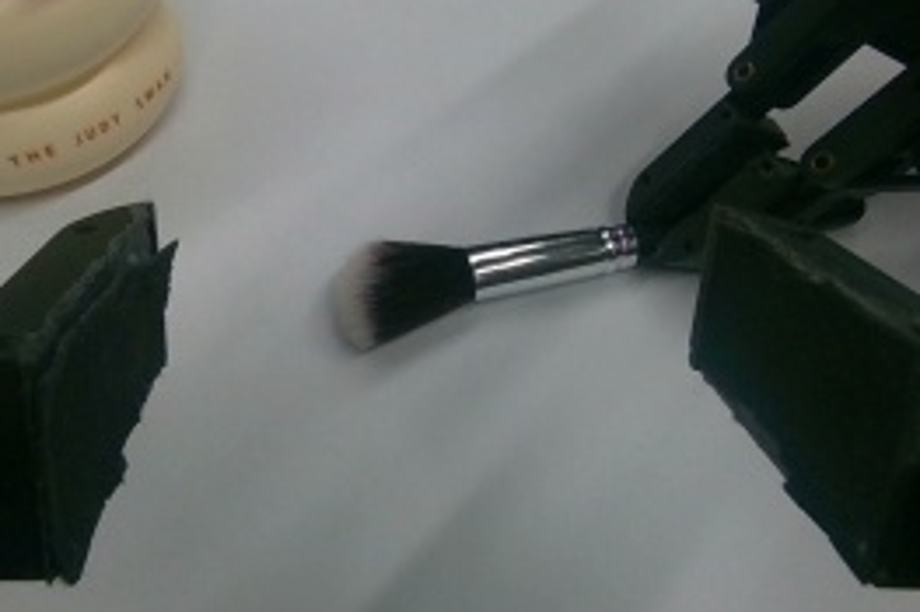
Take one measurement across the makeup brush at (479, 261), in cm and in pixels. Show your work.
Physical size ≈ 6.7 cm
Edges: (336, 307), (576, 231)
Size in the image = √((576 - 336)² + (307 - 231)²) = 252 px
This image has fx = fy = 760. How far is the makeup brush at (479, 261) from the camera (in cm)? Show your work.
Distance = focal length · physical size / size in the image = 760 · 6.7 / 252 = 20.2 cm
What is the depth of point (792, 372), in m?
0.079
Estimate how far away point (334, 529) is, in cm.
16.3
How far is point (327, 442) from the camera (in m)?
0.176
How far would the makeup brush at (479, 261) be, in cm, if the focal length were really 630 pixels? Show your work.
Distance = focal length · physical size / size in the image = 630 · 6.7 / 252 = 16.8 cm
